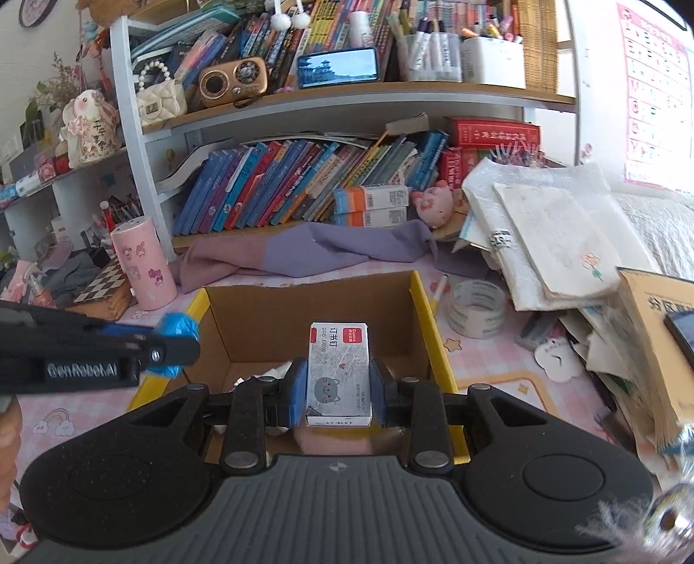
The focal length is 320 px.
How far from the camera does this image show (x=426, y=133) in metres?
0.636

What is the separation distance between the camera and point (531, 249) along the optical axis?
0.393 meters

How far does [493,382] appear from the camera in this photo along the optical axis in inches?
13.13

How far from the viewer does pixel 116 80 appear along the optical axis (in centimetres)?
46.5

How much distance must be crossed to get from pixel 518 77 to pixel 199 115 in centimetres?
62.6

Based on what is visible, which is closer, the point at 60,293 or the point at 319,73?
the point at 319,73

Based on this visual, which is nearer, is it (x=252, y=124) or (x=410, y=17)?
(x=410, y=17)

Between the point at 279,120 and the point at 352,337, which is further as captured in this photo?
the point at 279,120

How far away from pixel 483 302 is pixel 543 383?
0.160m

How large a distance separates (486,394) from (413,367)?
284mm

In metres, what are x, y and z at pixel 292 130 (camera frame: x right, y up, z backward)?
(-0.110, 0.402, -0.749)

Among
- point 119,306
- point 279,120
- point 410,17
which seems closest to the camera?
point 410,17

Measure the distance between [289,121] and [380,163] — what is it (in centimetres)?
28.1

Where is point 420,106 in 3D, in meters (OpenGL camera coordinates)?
(0.206, 0.444, -0.682)

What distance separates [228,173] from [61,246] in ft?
1.874

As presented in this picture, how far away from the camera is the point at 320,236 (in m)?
0.613

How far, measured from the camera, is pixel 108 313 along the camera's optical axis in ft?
1.689

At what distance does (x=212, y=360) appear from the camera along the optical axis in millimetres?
355

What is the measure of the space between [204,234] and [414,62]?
1.992 ft

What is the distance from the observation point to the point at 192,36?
0.479 metres

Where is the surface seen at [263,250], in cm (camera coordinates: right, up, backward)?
(-13.6, 7.1, -59.3)

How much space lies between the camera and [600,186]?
45.8 cm

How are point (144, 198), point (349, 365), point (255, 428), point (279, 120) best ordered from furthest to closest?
point (279, 120) > point (144, 198) > point (349, 365) > point (255, 428)
